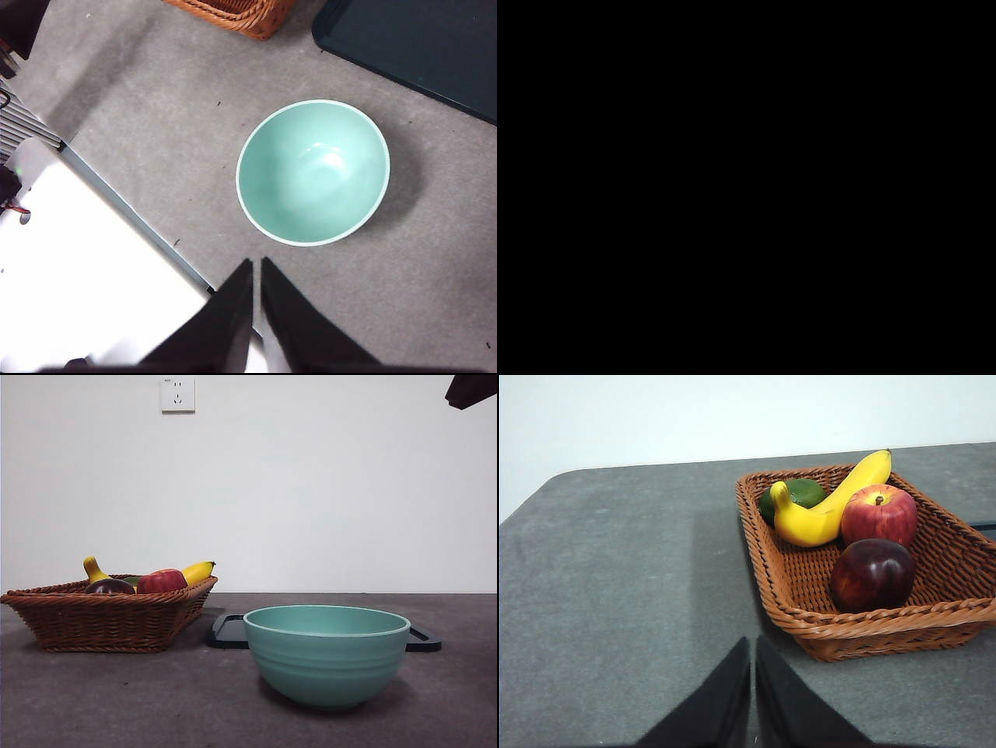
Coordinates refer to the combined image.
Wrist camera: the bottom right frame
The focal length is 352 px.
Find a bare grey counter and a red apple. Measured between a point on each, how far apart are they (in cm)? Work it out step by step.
Bare grey counter: at (624, 594), depth ≈ 34.6 cm
Red apple: at (879, 514), depth ≈ 32.4 cm
Gap across the image ≈ 25.4 cm
Depth gap = 34.6 − 32.4 = 2.2 cm
Distance = √(gap across the image² + depth gap²) = √(25.4² + 2.2²) = 25.5 cm
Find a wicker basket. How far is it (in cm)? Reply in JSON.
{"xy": [771, 577], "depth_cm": 25.9}
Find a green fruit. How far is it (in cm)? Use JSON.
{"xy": [798, 493], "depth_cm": 39.7}
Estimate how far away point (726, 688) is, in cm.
8.7
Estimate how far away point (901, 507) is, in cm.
32.7
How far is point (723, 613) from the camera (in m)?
0.318
